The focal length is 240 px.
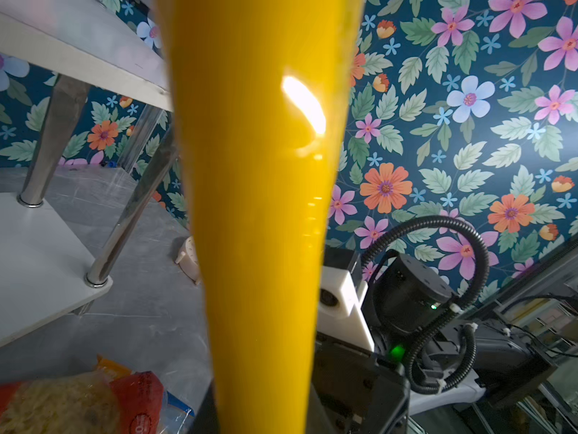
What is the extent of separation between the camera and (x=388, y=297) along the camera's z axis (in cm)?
26.4

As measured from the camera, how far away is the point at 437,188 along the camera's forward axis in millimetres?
634

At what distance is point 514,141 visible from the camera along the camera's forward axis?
59.2 centimetres

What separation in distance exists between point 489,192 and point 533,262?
195 mm

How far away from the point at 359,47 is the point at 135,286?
27.09 inches

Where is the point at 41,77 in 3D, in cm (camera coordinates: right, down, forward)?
(-45.3, -23.9, 39.3)

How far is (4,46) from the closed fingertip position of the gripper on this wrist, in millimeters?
168

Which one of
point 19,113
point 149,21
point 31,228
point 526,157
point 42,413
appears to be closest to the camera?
point 42,413

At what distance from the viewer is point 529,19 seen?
544 millimetres

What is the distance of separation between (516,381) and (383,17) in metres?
0.68

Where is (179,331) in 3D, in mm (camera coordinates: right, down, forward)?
(-210, 204, 437)

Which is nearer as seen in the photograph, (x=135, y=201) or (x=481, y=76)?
(x=135, y=201)

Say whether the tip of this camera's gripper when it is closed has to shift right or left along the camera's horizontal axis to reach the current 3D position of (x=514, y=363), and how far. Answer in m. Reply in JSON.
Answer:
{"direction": "right", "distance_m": 0.344}

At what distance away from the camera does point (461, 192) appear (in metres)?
0.63

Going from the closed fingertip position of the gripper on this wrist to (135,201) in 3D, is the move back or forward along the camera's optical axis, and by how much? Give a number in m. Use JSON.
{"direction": "forward", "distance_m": 0.183}

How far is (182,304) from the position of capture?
485 millimetres

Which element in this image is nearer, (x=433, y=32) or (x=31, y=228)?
(x=31, y=228)

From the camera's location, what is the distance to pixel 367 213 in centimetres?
67.0

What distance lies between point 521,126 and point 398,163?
0.24 meters

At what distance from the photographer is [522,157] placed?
59.8 cm

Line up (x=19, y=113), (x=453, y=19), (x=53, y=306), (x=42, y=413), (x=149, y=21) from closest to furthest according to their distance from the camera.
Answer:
(x=42, y=413), (x=53, y=306), (x=19, y=113), (x=149, y=21), (x=453, y=19)

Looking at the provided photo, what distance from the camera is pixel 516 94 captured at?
57.3cm

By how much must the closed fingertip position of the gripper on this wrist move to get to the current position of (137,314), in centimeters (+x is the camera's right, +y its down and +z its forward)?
(-25.8, 11.0, 30.7)

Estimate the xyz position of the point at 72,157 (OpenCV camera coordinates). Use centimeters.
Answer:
(-54.2, -14.0, 54.7)

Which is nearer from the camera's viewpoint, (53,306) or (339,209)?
(53,306)

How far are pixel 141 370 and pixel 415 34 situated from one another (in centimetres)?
72.5

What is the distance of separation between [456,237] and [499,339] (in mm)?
317
